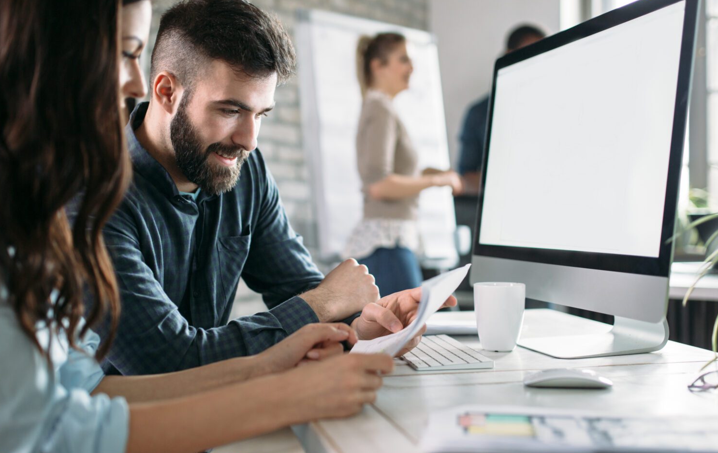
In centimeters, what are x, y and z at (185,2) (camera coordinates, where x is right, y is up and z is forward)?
(-34, 44, 130)

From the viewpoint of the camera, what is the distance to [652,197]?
0.85m

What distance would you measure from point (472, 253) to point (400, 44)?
1.69 meters

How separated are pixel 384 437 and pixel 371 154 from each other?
2.05 m

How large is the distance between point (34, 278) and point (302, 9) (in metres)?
2.78

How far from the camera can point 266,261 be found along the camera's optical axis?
136 centimetres

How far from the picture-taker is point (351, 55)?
328cm

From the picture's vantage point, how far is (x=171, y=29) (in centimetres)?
130

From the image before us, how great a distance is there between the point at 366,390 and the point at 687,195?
3.03 m

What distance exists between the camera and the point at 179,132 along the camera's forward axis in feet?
4.09

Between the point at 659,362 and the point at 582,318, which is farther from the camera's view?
the point at 582,318

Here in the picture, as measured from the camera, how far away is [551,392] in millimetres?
746

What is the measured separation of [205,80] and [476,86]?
291 centimetres

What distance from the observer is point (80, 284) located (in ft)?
2.24

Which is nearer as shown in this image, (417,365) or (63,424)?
(63,424)

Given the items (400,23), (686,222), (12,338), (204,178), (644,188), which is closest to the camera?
(12,338)

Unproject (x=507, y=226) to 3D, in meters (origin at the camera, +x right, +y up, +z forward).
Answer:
(0.26, 0.00, 1.17)

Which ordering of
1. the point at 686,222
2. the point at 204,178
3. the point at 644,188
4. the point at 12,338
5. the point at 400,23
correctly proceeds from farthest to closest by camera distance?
the point at 400,23
the point at 686,222
the point at 204,178
the point at 644,188
the point at 12,338

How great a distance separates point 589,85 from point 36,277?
781 mm

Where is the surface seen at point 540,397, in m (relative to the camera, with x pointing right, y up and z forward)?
(0.20, -0.19, 0.73)

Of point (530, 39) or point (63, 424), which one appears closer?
point (63, 424)

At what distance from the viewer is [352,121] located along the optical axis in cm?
325

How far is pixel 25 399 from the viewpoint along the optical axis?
57 cm
